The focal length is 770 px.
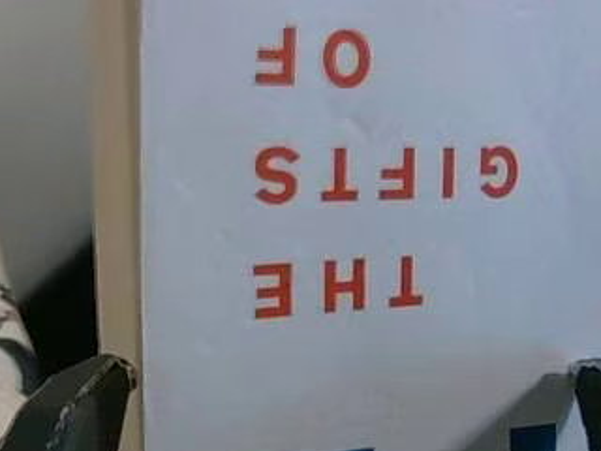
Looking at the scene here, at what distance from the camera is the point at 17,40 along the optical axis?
0.895 metres

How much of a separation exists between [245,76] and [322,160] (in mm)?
15

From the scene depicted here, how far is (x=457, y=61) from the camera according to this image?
105mm

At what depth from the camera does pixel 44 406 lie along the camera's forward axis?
90 millimetres

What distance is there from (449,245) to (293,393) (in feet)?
0.099

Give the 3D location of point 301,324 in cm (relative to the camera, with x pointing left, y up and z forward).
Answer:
(0.0, -1.4, 10.4)

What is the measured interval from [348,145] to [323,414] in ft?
0.124

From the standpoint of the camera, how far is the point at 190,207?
97 mm

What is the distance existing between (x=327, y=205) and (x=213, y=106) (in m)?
0.020

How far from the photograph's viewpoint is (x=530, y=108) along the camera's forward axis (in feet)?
0.358

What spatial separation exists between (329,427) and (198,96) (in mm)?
49

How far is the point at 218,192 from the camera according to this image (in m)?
0.099

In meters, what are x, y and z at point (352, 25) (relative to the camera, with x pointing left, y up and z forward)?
(-0.007, 0.026, 0.101)

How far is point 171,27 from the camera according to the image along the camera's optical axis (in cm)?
8.9

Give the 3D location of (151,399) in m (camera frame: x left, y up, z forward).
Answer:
(0.019, -0.022, 0.096)

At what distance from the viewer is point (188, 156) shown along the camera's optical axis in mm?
96

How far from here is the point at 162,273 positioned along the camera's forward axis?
9.7 cm

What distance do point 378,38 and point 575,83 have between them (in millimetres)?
31
